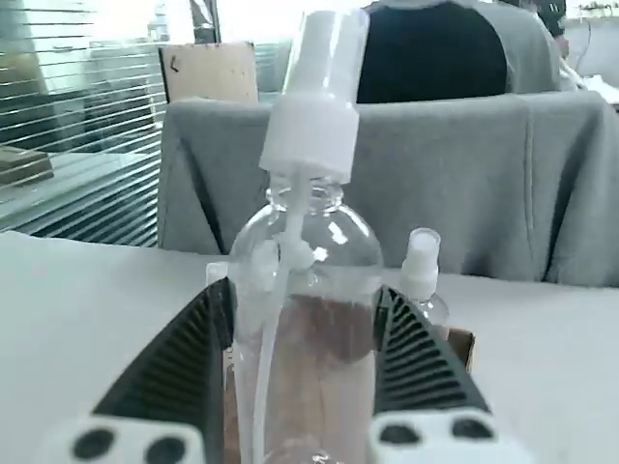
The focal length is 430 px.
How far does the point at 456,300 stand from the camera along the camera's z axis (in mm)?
458

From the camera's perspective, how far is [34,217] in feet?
2.60

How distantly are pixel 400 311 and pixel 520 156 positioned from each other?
13.43 inches

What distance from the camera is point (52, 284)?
585mm

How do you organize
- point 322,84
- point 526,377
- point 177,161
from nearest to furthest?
point 322,84
point 526,377
point 177,161

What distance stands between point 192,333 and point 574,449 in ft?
0.98

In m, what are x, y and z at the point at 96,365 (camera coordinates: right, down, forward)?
(-0.215, 0.129, 0.423)

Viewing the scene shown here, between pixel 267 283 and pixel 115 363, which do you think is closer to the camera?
pixel 267 283

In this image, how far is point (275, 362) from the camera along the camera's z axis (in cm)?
12.3

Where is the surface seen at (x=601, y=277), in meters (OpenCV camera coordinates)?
(0.286, 0.046, 0.444)

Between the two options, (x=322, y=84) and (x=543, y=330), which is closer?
(x=322, y=84)

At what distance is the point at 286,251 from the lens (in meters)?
0.12

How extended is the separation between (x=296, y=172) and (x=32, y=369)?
1.451 ft

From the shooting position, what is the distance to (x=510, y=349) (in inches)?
15.10

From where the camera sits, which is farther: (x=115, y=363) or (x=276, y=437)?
(x=115, y=363)

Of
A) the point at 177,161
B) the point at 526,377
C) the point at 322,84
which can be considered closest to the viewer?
the point at 322,84

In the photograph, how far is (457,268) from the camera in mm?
492

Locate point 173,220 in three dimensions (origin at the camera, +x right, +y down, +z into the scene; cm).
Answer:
(-20.0, -1.6, 60.0)

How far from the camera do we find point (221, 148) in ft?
1.67

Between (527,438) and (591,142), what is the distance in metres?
0.26

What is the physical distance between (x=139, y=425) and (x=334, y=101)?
0.08m

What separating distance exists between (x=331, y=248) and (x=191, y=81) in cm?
103.8

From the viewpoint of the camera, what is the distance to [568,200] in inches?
16.49
